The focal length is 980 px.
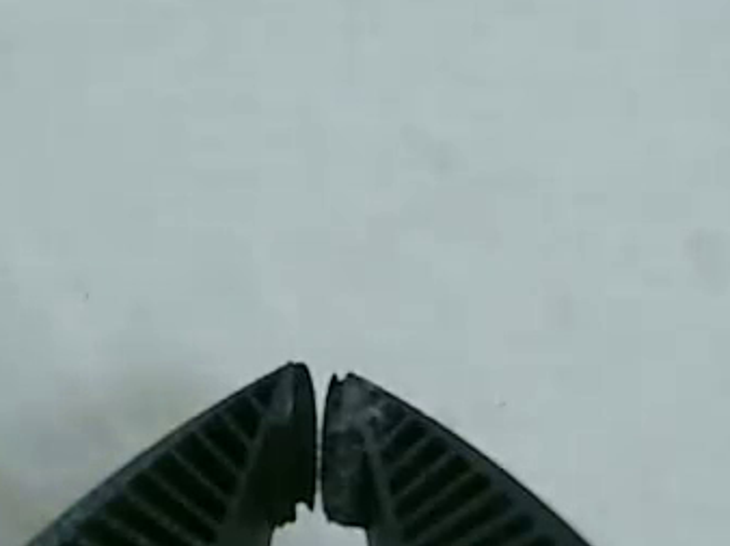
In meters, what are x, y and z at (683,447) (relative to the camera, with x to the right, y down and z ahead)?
(0.053, 0.029, 0.166)

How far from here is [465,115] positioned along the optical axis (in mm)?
160

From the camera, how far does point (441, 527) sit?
10.1cm

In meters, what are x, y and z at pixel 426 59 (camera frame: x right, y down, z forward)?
(0.010, -0.035, 0.159)

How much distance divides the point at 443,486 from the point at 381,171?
6.3cm

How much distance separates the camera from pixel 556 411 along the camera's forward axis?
0.528 feet

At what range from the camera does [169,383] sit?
0.146 meters

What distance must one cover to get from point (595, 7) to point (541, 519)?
9.9cm

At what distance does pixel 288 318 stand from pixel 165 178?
2.8 centimetres

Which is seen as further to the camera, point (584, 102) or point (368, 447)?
point (584, 102)

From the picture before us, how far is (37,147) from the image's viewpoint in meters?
0.143

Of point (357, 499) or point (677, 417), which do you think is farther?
point (677, 417)

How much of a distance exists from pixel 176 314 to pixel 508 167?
5.9 centimetres

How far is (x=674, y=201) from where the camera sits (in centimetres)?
16.8

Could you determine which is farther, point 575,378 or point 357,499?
point 575,378

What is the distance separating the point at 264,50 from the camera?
153mm

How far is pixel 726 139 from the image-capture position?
0.171 meters

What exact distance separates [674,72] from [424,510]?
0.330 feet

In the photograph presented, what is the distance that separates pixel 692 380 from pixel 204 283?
0.084m

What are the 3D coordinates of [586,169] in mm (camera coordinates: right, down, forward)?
(37, -17, 165)

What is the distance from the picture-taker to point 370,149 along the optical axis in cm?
15.6
